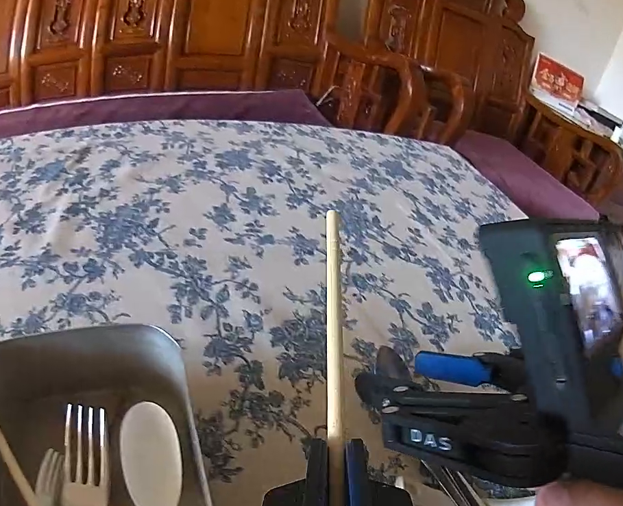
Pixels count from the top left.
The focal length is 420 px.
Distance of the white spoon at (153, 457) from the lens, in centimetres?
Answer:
18.3 cm
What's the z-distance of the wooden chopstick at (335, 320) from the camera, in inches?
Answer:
6.0 in
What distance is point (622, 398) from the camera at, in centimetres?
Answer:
11.7 cm
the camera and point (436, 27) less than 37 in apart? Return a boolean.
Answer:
false
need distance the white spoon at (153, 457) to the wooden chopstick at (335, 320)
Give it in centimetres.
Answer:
12.1 cm
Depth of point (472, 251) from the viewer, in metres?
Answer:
0.458 m
